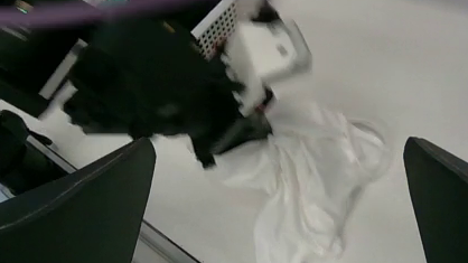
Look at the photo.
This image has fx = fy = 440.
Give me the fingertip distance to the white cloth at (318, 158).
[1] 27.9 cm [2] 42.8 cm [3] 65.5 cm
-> [2]
